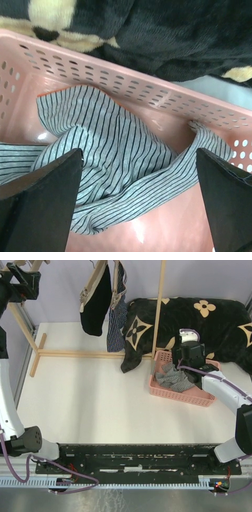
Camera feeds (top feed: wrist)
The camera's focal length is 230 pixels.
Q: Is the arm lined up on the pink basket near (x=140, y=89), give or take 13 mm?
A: no
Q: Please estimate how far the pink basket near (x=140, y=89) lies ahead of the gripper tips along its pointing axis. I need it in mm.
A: 94 mm
